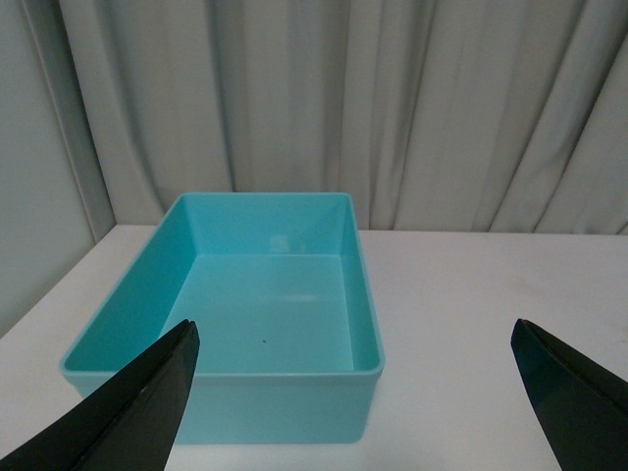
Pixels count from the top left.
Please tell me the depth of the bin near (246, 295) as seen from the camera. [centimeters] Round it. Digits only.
50
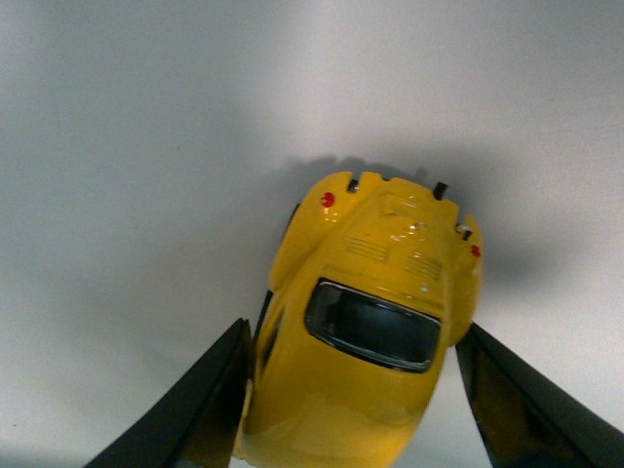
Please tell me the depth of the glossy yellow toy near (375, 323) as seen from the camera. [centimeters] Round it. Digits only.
8
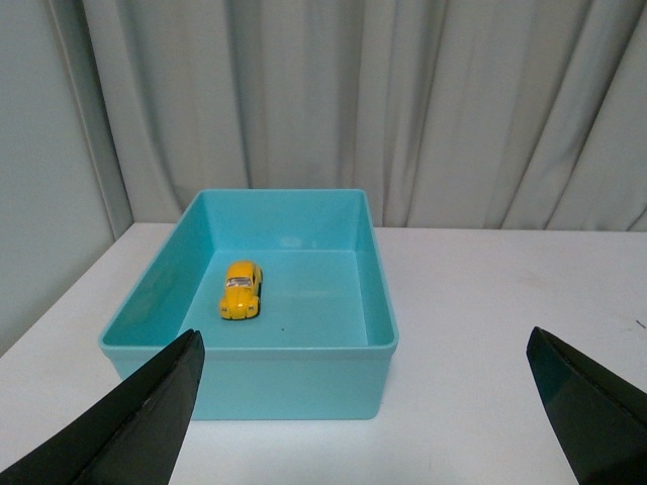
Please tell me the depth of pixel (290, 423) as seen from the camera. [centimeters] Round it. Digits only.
37
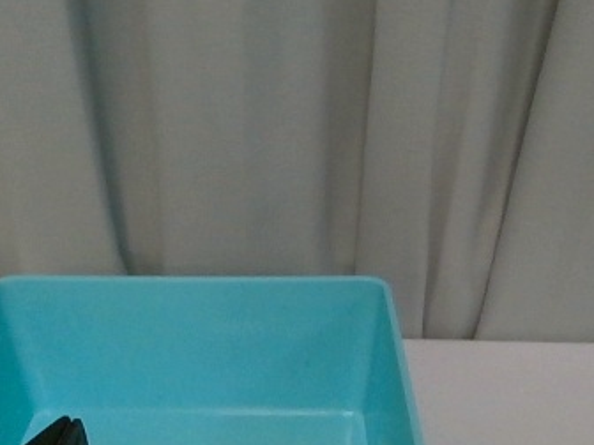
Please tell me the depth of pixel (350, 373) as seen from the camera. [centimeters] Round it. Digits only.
45
